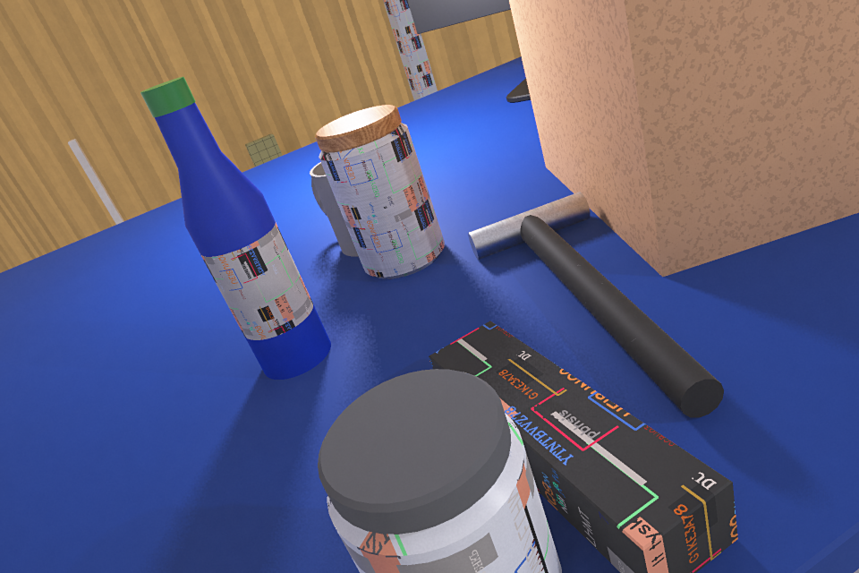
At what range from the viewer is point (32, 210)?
379.8cm

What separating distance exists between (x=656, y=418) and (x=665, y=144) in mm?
184

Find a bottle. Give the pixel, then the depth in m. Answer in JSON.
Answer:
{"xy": [239, 241], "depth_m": 0.434}

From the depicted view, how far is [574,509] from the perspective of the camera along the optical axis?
283 millimetres

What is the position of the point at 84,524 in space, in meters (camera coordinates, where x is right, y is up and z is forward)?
(-0.230, -0.159, 0.409)

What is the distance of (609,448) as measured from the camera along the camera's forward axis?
0.282 m

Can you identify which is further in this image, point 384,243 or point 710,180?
point 384,243

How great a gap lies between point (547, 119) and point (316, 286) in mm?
296

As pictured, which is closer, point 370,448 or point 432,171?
point 370,448

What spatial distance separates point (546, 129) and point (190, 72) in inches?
120.76

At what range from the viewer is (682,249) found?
44.6 cm

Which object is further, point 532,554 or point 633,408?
point 633,408

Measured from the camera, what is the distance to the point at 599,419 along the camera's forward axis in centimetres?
29.9

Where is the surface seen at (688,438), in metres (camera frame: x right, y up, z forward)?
(0.136, -0.079, 0.321)

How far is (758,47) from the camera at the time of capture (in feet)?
1.270

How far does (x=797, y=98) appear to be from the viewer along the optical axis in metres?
0.405

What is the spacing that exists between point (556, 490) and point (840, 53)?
0.338 m

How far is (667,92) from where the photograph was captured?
0.393m
